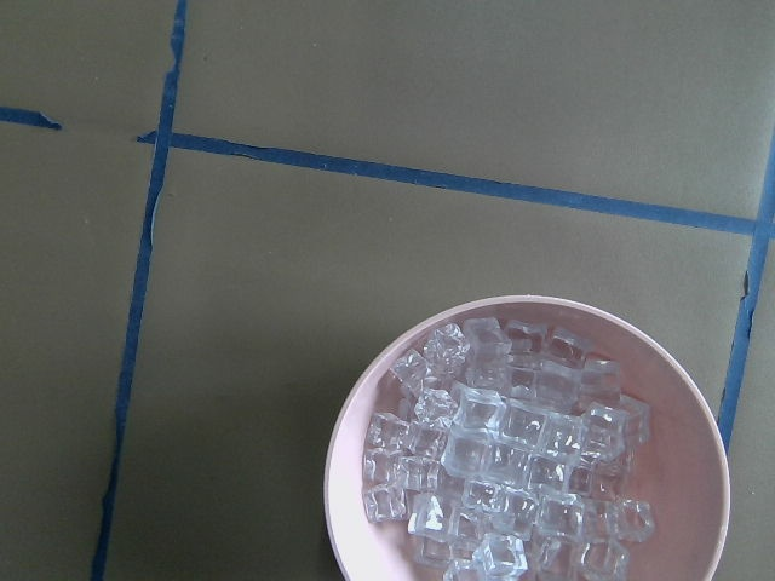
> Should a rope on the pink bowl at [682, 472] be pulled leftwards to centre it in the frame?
yes
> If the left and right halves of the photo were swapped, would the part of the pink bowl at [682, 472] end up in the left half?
yes
